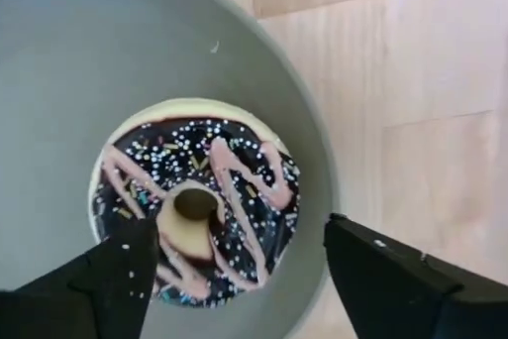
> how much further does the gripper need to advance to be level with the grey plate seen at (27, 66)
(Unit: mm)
36
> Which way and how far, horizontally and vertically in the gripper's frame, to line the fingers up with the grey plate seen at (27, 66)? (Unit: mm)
83 left, 50 up
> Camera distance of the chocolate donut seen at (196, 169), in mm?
105
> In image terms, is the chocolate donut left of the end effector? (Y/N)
Y.
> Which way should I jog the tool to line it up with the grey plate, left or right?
left
